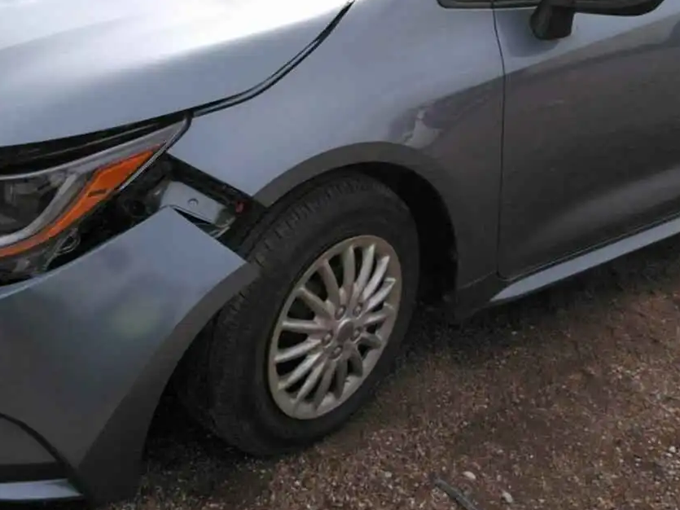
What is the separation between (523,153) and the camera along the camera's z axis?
3027mm

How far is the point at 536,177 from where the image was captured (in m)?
3.09

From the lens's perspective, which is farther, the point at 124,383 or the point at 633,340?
the point at 633,340

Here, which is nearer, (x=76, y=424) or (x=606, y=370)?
(x=76, y=424)

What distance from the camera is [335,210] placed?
8.72 feet

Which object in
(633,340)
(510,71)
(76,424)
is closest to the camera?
(76,424)

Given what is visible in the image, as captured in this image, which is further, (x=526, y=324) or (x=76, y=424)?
(x=526, y=324)

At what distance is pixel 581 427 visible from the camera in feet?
10.4

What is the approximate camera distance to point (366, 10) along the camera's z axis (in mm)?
2719

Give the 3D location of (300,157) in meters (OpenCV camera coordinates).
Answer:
(-0.09, -0.22, 2.53)

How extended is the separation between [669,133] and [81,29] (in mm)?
1823

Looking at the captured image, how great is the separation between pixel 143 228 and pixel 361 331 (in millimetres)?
745

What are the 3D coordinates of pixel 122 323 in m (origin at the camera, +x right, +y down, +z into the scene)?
(-0.44, 0.14, 2.37)

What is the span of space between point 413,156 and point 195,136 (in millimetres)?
591

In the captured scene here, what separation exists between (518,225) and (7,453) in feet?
4.78

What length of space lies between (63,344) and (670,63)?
6.52 feet

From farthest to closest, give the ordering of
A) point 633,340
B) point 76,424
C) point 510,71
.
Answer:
point 633,340, point 510,71, point 76,424

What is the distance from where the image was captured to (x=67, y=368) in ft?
7.70

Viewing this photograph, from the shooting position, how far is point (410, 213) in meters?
2.89

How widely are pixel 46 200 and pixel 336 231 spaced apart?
2.28 feet

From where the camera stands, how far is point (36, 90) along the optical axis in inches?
92.6

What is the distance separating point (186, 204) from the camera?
7.96 ft

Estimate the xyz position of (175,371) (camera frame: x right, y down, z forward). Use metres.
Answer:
(-0.37, 0.26, 2.62)
